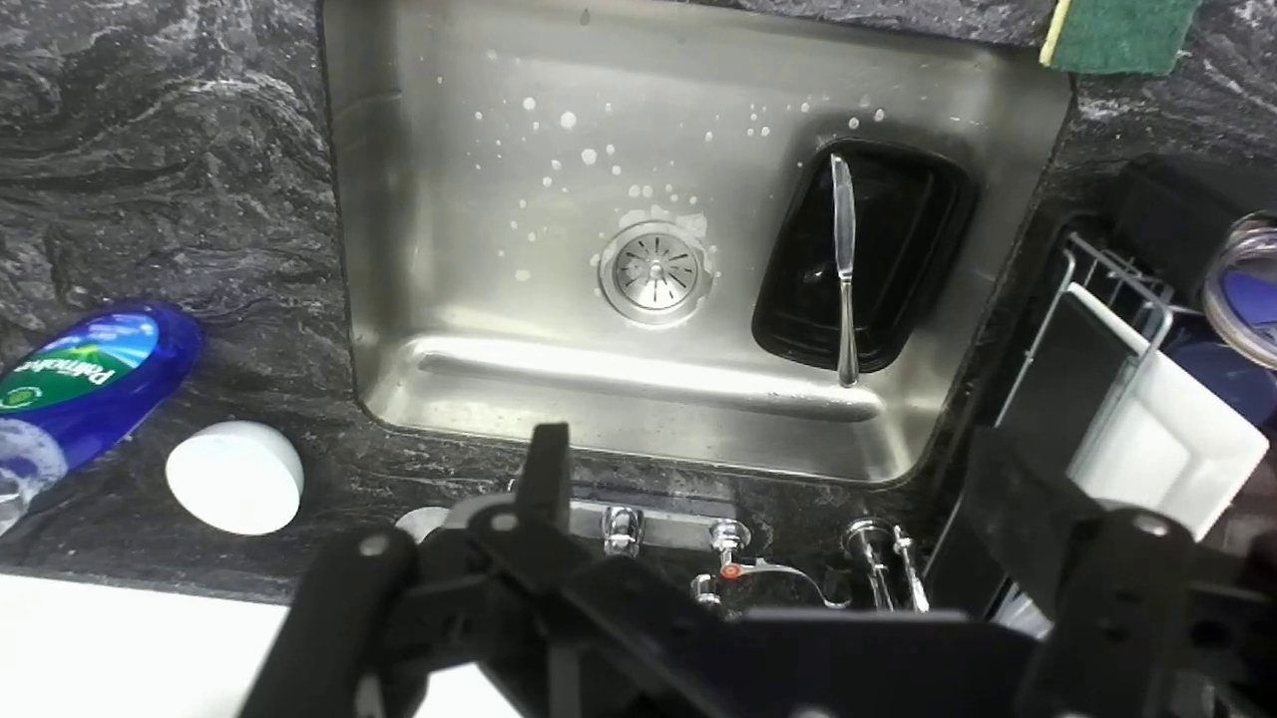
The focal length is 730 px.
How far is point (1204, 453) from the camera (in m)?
0.397
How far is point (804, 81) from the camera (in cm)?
64.6
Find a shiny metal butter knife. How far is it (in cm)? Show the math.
Location: (844, 234)
Opposite edges: (842, 157), (850, 387)
Apparent span = √((850 - 842)² + (387 - 157)²) = 230 px
Physical span ≈ 23.5 cm
Distance from the camera = focal length · physical span / apparent span = 730 · 23.5 / 230 = 74.6 cm
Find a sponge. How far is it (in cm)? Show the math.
Location: (1127, 35)
Opposite edges: (1045, 37), (1184, 37)
Apparent span = 1184 - 1045 = 139 px
Physical span ≈ 8.7 cm
Distance from the camera = focal length · physical span / apparent span = 730 · 8.7 / 139 = 45.7 cm
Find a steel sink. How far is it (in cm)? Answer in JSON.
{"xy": [449, 239], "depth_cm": 74.7}
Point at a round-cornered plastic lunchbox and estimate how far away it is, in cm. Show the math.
Location: (901, 234)
Opposite edges: (814, 366), (908, 149)
Apparent span = √((908 - 814)² + (366 - 149)²) = 236 px
Physical span ≈ 23.1 cm
Distance from the camera = focal length · physical span / apparent span = 730 · 23.1 / 236 = 71.5 cm
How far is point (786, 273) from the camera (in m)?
0.728
